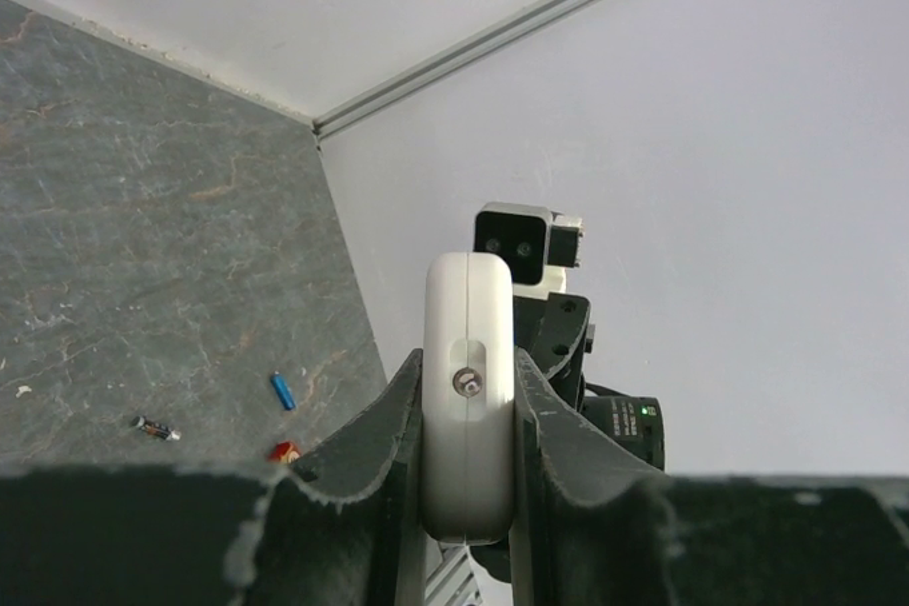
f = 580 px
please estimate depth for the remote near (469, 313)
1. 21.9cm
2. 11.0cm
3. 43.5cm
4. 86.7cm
2
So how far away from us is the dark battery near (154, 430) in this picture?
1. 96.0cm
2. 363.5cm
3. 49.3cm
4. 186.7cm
3
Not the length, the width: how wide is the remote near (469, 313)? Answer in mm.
17mm
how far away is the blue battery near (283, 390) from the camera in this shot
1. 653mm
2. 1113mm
1
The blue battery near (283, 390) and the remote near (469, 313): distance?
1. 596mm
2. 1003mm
1
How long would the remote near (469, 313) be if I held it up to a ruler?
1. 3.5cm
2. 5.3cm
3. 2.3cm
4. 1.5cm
2
